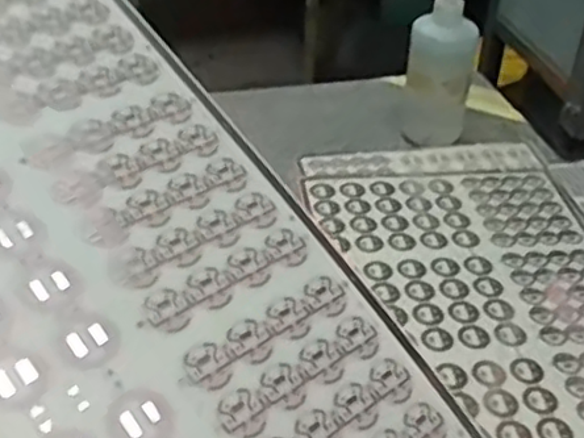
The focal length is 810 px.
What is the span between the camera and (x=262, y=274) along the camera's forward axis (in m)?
0.353

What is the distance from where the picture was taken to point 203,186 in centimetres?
37.1

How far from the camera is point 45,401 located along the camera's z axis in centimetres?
29.3

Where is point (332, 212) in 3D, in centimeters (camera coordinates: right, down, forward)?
(3.7, -0.6, 74.0)

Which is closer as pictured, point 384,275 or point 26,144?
point 26,144

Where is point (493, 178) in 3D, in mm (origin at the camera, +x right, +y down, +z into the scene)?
(201, -41, 795)

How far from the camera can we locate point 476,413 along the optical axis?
55.8 centimetres

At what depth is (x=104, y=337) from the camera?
0.315 metres

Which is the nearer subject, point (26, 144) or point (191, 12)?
point (26, 144)

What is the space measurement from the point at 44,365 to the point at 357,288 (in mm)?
137

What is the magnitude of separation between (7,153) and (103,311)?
3.40 inches

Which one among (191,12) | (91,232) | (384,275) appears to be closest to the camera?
(91,232)

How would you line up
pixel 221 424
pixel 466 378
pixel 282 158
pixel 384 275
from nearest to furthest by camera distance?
pixel 221 424, pixel 466 378, pixel 384 275, pixel 282 158

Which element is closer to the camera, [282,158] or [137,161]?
[137,161]

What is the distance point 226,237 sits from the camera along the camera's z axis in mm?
358

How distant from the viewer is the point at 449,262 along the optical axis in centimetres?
68.3

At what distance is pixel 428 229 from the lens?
2.375ft

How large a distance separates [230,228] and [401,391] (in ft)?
0.339

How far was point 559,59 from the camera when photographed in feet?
3.051

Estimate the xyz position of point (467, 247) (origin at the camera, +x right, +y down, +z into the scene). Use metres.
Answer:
(0.154, 0.025, 0.703)

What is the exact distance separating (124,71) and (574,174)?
0.568 metres

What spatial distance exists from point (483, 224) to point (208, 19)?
127.9cm

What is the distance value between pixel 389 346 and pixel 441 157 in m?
0.500
